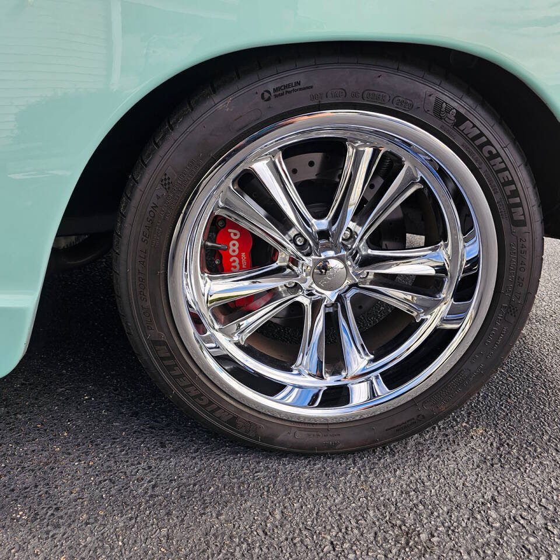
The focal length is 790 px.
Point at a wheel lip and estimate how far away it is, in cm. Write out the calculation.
Location: (427, 373)
Edges: (184, 343), (490, 212)
Span in the image = √((490 - 184)² + (343 - 212)²) = 333 px
Actual span ≈ 47.1 cm
Distance = focal length × actual span / span in the image = 790 × 47.1 / 333 = 111.7 cm
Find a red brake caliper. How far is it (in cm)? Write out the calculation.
Location: (235, 253)
Edges: (231, 220), (242, 307)
Span in the image = √((242 - 231)² + (307 - 220)²) = 88 px
Actual span ≈ 13.3 cm
Distance = focal length × actual span / span in the image = 790 × 13.3 / 88 = 119.4 cm
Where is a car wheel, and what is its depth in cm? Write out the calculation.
Location: (327, 251)
Edges: (123, 318), (531, 181)
Span in the image = √((531 - 123)² + (318 - 181)²) = 430 px
Actual span ≈ 62.0 cm
Distance = focal length × actual span / span in the image = 790 × 62.0 / 430 = 113.9 cm
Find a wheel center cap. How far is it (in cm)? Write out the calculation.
Location: (329, 274)
Edges: (315, 284), (344, 265)
Span in the image = √((344 - 315)² + (284 - 265)²) = 35 px
Actual span ≈ 5.1 cm
Distance = focal length × actual span / span in the image = 790 × 5.1 / 35 = 115.1 cm
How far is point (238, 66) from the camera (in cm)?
102.8
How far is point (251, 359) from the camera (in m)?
1.183
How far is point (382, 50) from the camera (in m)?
1.033
